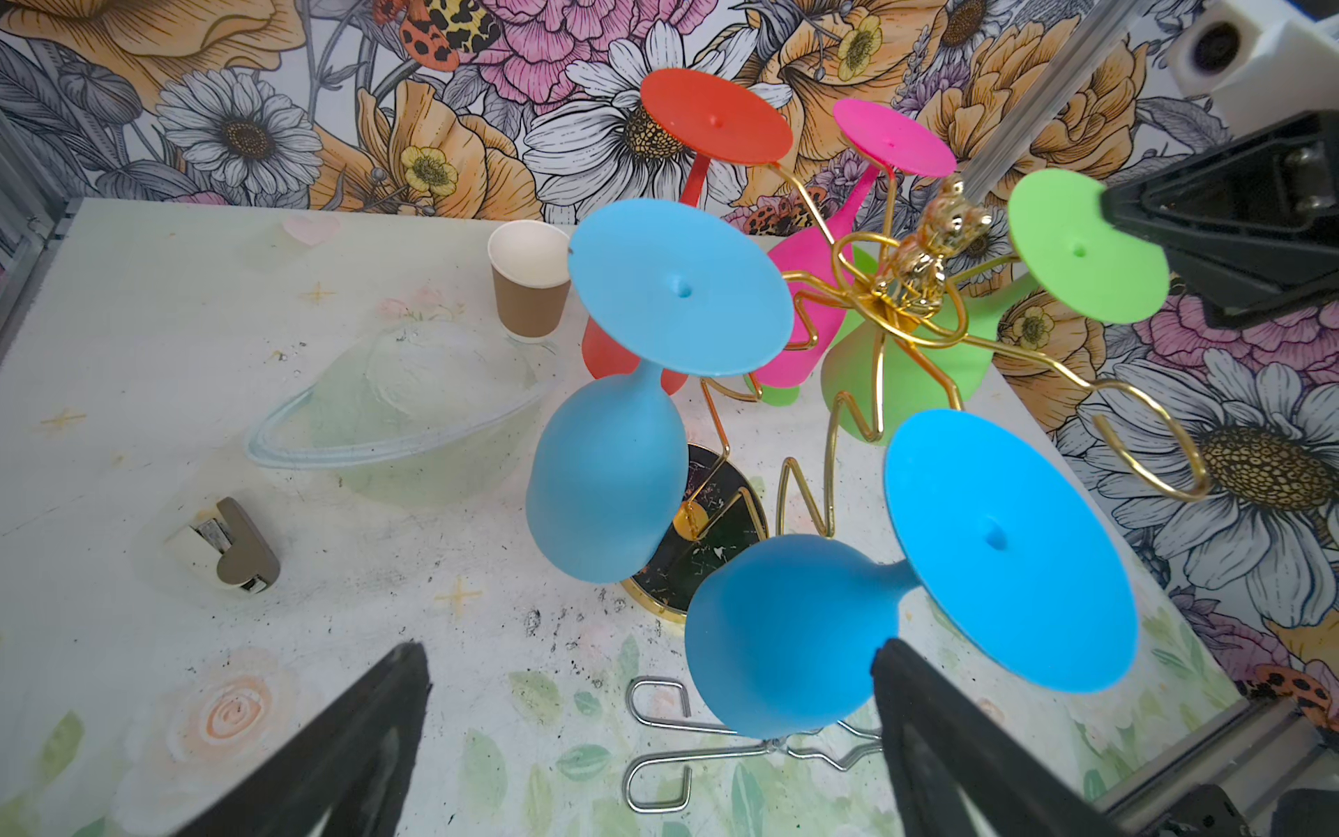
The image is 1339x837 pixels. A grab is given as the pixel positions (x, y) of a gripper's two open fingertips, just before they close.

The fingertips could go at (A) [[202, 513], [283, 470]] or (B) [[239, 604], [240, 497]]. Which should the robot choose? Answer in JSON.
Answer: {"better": "B", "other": "slips"}

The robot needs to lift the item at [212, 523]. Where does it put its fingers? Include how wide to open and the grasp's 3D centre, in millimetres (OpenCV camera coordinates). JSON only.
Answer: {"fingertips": [[178, 585], [279, 526]], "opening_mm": 60, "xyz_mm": [-297, 100, 332]}

